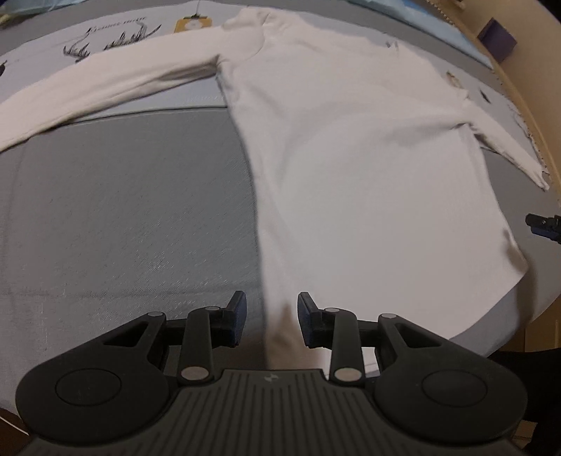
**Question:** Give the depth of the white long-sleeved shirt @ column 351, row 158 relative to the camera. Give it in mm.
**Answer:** 245 mm

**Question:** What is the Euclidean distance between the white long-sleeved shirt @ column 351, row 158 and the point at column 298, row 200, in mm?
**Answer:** 76 mm

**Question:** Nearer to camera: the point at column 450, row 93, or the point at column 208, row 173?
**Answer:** The point at column 208, row 173

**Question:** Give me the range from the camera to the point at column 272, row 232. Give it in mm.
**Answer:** 209 mm

